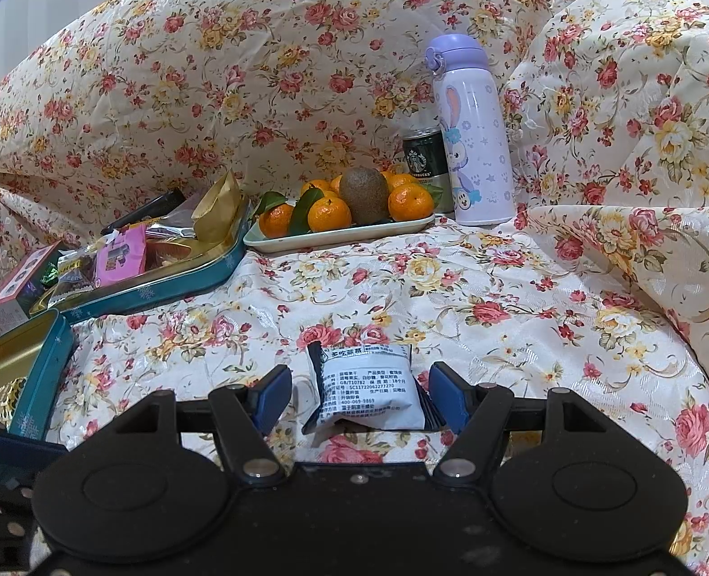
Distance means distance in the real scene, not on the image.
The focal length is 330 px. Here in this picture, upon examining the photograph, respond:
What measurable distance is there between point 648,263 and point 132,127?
1.699 feet

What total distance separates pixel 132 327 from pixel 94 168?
280 millimetres

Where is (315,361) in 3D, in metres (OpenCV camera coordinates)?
(-0.018, 0.034, 0.152)

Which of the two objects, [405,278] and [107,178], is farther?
[107,178]

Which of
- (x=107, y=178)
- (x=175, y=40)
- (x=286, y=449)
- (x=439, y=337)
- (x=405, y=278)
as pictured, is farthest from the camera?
(x=107, y=178)

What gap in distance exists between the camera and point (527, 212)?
26.1cm

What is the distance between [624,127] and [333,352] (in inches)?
9.58

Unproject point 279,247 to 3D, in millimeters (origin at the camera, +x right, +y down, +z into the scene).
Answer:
(-70, -38, 306)

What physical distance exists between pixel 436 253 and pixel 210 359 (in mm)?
185

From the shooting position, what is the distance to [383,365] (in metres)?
0.145

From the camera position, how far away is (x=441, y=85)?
0.874 ft

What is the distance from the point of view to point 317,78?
32.0 cm

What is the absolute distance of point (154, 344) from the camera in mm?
222

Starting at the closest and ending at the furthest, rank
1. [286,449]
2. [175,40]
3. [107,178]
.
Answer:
[286,449], [175,40], [107,178]

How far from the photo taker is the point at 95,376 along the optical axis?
0.199 meters

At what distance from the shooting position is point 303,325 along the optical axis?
21.5 cm

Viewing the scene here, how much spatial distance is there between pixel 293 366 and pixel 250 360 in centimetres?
3.0

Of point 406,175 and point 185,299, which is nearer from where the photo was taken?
point 185,299

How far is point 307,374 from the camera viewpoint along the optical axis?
7.05 inches

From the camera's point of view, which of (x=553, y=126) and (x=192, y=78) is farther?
(x=192, y=78)

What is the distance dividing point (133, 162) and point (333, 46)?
29.2 cm

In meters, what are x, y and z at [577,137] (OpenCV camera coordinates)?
(0.186, -0.127, 0.216)

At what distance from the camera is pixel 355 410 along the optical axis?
131mm
